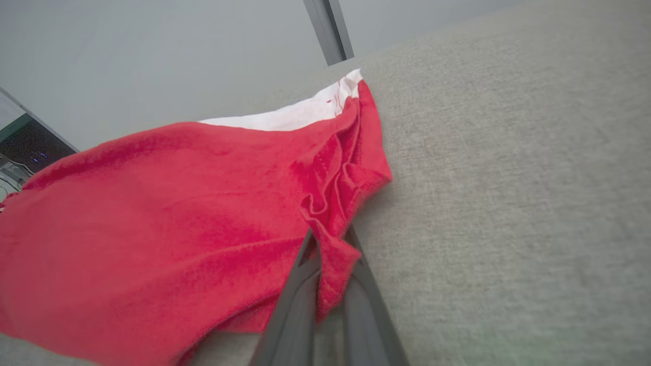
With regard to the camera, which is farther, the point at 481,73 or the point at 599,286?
the point at 481,73

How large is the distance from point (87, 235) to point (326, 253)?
0.15 metres

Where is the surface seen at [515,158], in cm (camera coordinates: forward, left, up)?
(9.9, -7.7, 1.8)

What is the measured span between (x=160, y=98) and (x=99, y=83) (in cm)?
17.4

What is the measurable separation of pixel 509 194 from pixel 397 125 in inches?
2.76

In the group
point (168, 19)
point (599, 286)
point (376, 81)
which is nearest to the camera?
point (599, 286)

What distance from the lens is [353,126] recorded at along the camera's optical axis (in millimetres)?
136

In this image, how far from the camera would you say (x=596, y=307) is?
6.3cm

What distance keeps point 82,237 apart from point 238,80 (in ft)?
1.99

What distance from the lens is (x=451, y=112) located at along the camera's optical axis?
131mm

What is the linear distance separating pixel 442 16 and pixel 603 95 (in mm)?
507

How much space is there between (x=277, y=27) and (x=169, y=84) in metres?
0.35

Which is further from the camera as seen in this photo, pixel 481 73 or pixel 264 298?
pixel 481 73

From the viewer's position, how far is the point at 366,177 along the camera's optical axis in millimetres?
101

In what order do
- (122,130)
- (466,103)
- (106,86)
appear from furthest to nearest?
(122,130) > (106,86) > (466,103)

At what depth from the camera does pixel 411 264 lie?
0.291 feet

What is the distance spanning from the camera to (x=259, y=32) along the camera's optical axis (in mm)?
547

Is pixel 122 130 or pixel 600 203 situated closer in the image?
pixel 600 203

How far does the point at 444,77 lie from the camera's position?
0.517 feet

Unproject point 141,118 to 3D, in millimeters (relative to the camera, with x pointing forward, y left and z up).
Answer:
(770, 571, 266)

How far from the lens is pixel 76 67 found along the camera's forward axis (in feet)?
2.15

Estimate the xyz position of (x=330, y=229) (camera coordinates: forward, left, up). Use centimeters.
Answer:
(9.1, -0.2, -0.9)

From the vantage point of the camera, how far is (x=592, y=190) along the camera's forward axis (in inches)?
3.16
